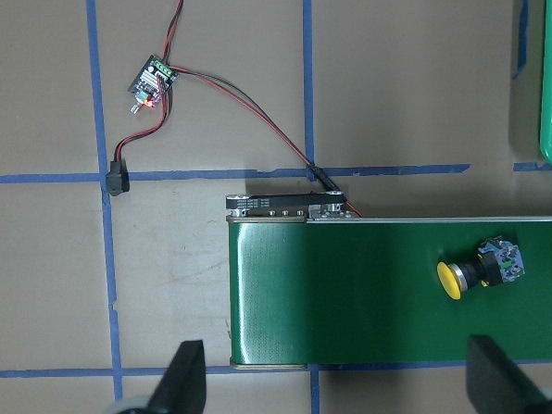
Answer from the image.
how far sideways is the yellow button from the tool tip
Measure in centimeters.
=> That's 13.4 centimeters to the right.
What is the projected distance from the fingertips to the yellow button along the approach direction in centimeters?
=> Approx. 26.5 centimeters.
